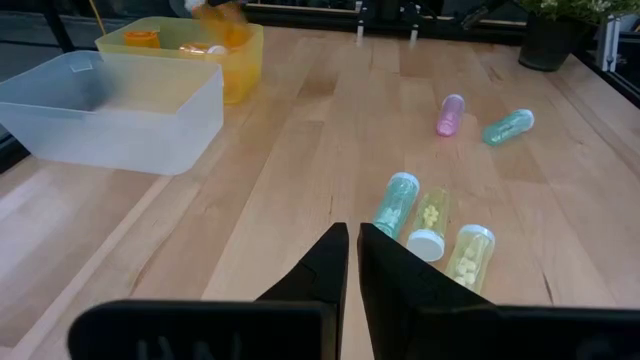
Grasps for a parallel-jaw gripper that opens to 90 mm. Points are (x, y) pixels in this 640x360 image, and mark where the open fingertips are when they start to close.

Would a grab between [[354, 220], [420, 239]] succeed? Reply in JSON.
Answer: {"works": false, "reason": "blocked"}

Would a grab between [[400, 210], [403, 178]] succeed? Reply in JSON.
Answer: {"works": false, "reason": "finger_hits_object"}

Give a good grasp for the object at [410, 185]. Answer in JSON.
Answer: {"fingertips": [[378, 188], [422, 207]]}

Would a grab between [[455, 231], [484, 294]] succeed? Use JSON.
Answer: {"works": true}

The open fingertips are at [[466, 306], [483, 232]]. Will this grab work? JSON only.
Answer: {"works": true}

